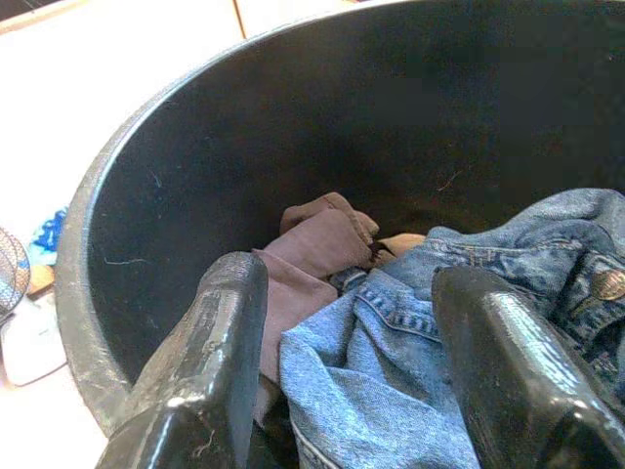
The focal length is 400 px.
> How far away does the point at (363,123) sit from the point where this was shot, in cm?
It's about 27.9 cm away.
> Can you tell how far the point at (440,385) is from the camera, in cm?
I'd say 22.1 cm.
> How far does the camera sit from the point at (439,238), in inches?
10.5 in or so.
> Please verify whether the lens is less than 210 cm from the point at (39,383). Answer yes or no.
Yes
